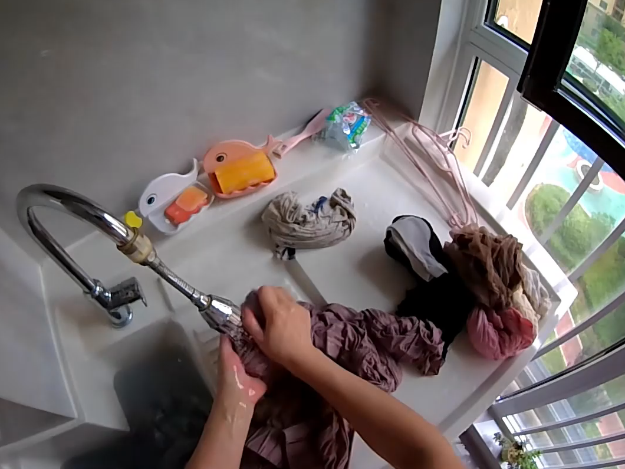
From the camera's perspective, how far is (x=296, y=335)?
498 mm

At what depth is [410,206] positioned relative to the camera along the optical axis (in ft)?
2.464

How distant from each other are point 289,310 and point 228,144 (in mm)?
351

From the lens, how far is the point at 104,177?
55.9 centimetres

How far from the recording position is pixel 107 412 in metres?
0.522

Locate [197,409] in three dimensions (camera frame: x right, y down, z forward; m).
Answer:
(-0.207, 0.341, 0.619)

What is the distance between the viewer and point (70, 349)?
0.527 m

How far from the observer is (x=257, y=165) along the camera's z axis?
0.673 metres

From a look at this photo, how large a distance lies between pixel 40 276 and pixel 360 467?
690 millimetres

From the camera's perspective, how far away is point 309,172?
28.89 inches

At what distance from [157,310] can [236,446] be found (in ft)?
1.041

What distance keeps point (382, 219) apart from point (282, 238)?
0.208 metres

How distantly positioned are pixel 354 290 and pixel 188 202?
344 mm

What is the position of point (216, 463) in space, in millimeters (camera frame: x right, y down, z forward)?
(-112, 307, 403)

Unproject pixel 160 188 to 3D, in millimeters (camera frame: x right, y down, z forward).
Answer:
(-274, -84, 619)

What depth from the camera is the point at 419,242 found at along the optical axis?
612 millimetres

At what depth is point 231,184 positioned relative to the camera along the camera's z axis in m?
0.658
